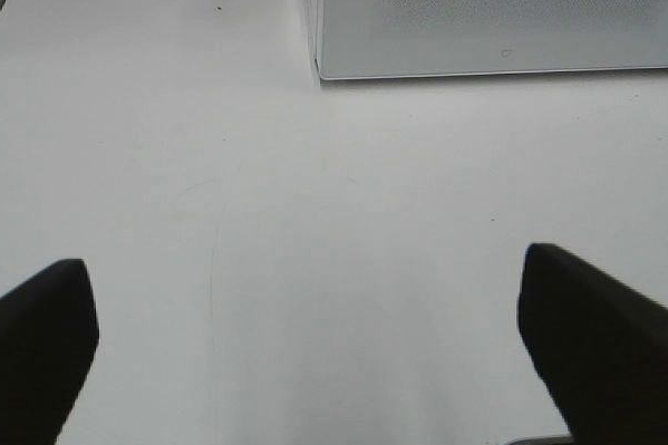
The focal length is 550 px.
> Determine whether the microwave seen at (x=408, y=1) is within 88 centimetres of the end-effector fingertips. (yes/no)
yes
